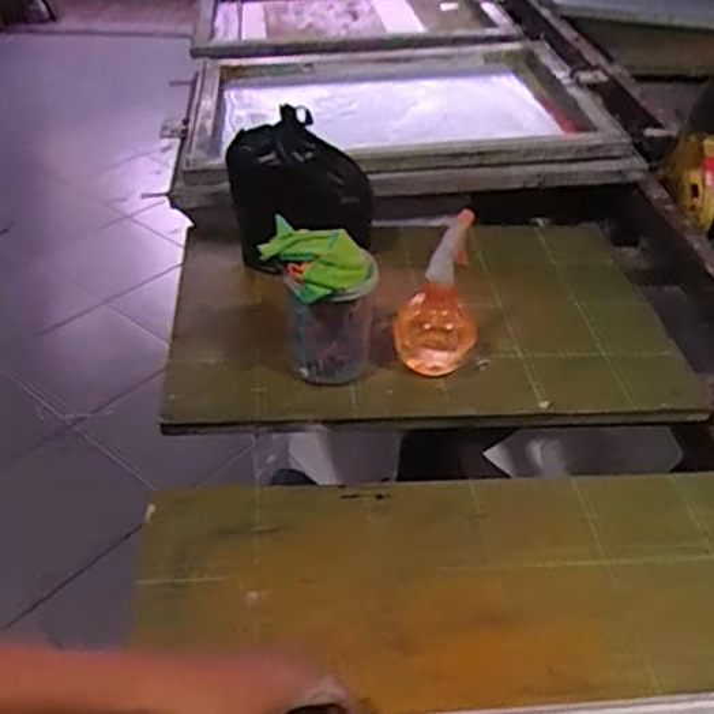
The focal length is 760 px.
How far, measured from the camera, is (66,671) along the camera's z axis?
430 millimetres

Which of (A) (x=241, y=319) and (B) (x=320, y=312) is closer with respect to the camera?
(B) (x=320, y=312)

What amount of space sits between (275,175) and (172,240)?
1869 millimetres

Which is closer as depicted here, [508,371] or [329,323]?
[329,323]

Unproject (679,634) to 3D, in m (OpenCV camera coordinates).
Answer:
(0.257, 0.221, 0.610)

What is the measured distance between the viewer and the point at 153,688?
0.436m

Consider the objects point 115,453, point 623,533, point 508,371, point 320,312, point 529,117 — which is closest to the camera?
point 623,533

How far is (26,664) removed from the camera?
1.397 ft

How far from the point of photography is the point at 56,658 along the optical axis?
0.434 m

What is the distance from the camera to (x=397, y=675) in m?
0.577

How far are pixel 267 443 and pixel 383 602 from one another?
0.843 metres

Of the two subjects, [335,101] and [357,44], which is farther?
[357,44]

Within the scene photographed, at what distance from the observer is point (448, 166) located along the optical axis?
43.54 inches

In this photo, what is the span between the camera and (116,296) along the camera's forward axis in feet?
8.432

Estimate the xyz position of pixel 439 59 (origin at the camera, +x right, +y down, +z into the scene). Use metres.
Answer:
(0.155, -0.559, 1.435)

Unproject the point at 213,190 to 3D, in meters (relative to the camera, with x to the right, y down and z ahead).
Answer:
(-0.211, -0.245, 1.119)

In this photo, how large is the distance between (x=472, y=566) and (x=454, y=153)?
65.4 centimetres

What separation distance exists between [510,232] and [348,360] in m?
0.378

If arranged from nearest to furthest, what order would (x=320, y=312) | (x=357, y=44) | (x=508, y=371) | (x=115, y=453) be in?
(x=320, y=312) < (x=508, y=371) < (x=357, y=44) < (x=115, y=453)

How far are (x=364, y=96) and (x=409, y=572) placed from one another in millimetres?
924

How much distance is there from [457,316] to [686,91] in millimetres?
1112

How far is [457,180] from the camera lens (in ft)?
3.625

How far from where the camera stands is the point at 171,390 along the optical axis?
820 millimetres
